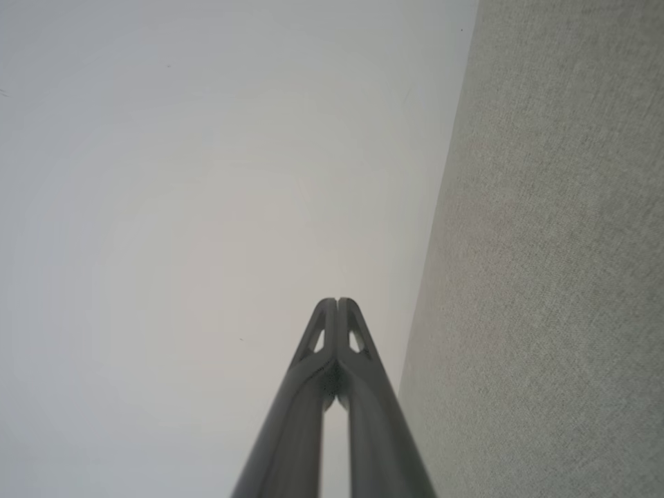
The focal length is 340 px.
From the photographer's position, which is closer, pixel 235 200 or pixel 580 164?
pixel 580 164

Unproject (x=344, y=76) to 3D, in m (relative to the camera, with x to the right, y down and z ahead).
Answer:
(0.018, -0.245, 0.481)

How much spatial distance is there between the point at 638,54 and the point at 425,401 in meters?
0.387

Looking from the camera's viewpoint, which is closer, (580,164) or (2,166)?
(580,164)

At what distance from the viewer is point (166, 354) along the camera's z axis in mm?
637

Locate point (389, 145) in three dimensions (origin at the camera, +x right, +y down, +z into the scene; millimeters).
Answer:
(89, -160, 526)

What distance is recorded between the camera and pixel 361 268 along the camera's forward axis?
1.950 feet

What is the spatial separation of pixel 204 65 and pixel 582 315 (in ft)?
1.647

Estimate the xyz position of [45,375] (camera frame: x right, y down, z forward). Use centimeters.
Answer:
(-54.0, 24.0, 62.6)

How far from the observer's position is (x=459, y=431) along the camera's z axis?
1.005ft

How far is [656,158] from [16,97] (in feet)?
2.163

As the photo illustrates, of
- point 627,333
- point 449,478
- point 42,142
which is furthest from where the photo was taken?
point 42,142

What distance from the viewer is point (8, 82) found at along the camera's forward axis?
43.4 centimetres

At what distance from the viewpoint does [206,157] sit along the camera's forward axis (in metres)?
0.504

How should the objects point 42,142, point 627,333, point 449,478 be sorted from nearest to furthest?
point 627,333, point 449,478, point 42,142

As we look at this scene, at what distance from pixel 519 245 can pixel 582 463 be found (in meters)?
0.120

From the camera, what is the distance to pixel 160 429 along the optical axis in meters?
0.714

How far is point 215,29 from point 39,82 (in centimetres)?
24.7

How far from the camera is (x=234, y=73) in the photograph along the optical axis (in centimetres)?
46.5

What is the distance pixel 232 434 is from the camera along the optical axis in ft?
2.417

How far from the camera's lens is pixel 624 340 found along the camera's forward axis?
0.454 ft

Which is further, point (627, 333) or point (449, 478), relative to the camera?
point (449, 478)

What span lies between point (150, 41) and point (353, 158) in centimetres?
31.3
